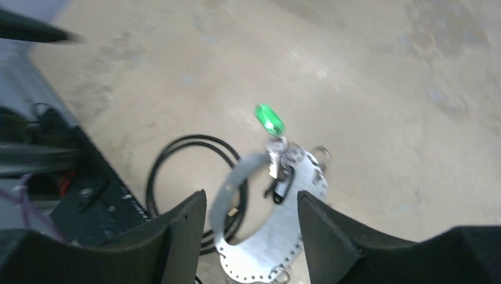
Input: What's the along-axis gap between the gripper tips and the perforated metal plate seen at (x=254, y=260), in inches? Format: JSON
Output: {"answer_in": 1.1}
